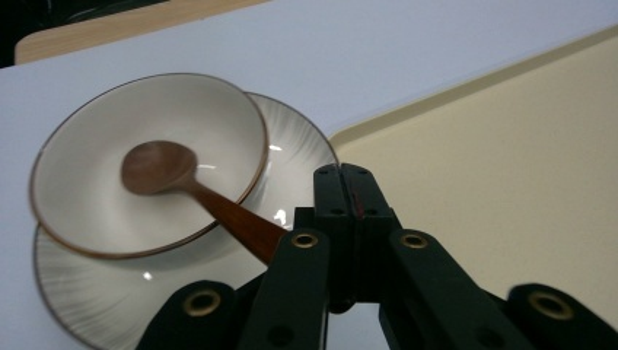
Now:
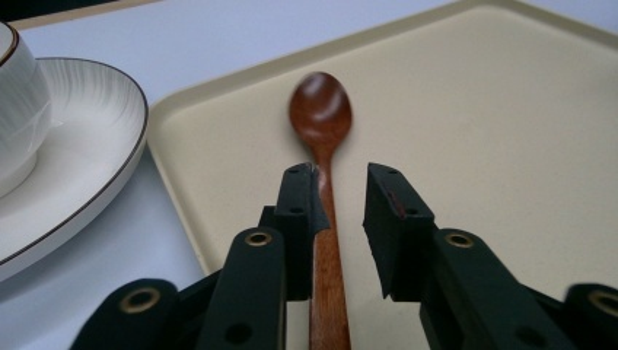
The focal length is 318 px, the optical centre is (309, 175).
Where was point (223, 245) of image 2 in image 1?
hidden
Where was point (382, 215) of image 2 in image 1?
on the gripper
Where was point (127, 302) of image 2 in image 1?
on the gripper
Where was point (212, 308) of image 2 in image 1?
on the gripper
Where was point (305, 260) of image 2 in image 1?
on the gripper
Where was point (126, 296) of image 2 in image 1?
on the gripper
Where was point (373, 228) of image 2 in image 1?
on the gripper
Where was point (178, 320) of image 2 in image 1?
on the gripper
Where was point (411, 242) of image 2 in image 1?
on the gripper
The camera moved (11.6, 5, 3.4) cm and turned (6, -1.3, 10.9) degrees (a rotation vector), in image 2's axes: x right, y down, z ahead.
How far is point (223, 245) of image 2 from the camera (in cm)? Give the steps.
In image 1: hidden, so can't triangulate
Depth ~ 18.1 cm
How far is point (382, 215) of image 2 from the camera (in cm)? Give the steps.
In image 1: it moves with the camera, so can't triangulate
Depth ~ 8.4 cm
